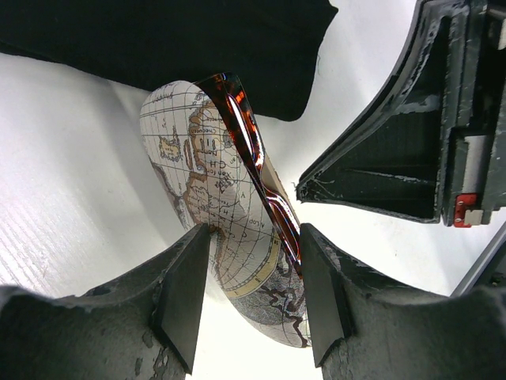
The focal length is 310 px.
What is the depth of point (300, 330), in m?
0.157
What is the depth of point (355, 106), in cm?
27.2
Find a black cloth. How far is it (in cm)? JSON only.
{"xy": [143, 43], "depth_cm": 16.5}
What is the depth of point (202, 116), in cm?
13.1
